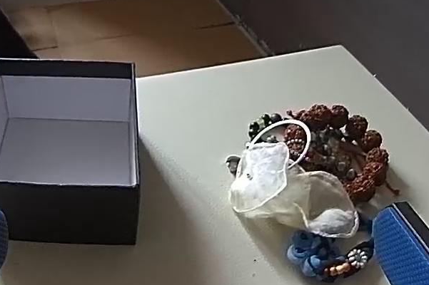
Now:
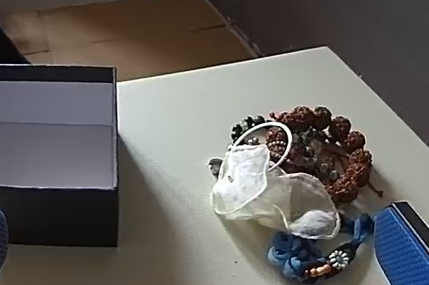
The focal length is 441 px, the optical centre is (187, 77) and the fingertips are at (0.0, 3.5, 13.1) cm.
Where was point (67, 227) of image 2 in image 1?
[86, 224]
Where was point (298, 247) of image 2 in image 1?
[318, 246]
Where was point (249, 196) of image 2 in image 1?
[269, 194]
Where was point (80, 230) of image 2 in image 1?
[99, 227]
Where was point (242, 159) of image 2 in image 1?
[260, 157]
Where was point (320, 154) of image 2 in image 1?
[337, 152]
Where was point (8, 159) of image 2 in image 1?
[25, 156]
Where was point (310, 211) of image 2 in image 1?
[329, 209]
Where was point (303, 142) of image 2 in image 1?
[320, 141]
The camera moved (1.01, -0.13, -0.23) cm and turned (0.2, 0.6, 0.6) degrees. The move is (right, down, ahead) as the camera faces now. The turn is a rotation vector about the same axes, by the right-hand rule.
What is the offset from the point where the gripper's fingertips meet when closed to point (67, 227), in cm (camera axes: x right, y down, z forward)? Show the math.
Same point in image 1: (86, 224)
Lens distortion: too large to triangulate
Estimated depth ~ 24.4 cm
Right of the camera ~ -7.2 cm
Down from the camera ~ 8.9 cm
From the fingertips = (right, down, depth) - fingertips = (-7.2, 8.9, 24.4) - (0.0, 3.5, 13.1) = (-7.2, 5.4, 11.3) cm
Between the fingers? no
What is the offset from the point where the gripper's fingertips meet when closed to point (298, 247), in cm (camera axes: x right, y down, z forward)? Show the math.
Same point in image 1: (318, 246)
Lens distortion: too large to triangulate
Estimated depth ~ 25.8 cm
Right of the camera ~ 7.0 cm
Down from the camera ~ 10.8 cm
From the fingertips = (right, down, depth) - fingertips = (7.0, 10.8, 25.8) - (0.0, 3.5, 13.1) = (7.0, 7.3, 12.7) cm
Between the fingers? no
